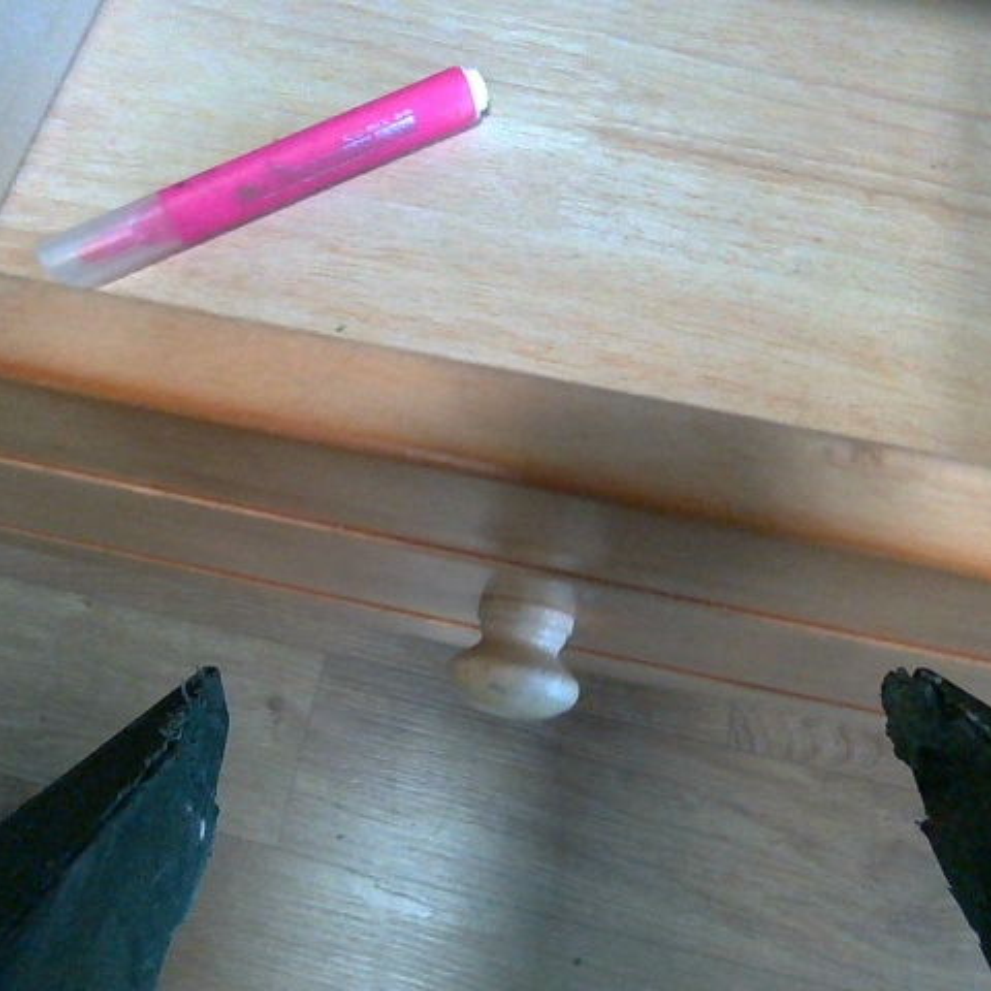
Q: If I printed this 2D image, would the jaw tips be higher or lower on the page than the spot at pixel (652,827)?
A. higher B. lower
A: A. higher
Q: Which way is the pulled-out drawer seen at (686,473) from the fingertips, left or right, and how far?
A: Right by 1.4 cm
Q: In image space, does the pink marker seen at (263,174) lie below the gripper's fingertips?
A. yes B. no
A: B. no
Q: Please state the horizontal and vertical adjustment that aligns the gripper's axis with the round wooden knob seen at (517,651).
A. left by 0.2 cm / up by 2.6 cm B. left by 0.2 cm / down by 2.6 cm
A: B. left by 0.2 cm / down by 2.6 cm
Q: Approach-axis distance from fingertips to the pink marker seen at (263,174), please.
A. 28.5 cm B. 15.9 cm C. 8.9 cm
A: B. 15.9 cm
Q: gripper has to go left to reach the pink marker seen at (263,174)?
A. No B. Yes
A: B. Yes
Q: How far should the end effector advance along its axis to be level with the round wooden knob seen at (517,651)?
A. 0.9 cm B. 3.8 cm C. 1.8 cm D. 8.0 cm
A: B. 3.8 cm
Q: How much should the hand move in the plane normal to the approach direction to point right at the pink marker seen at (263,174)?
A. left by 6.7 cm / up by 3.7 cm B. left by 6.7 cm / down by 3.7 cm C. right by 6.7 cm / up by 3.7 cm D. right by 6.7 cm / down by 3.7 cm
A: A. left by 6.7 cm / up by 3.7 cm
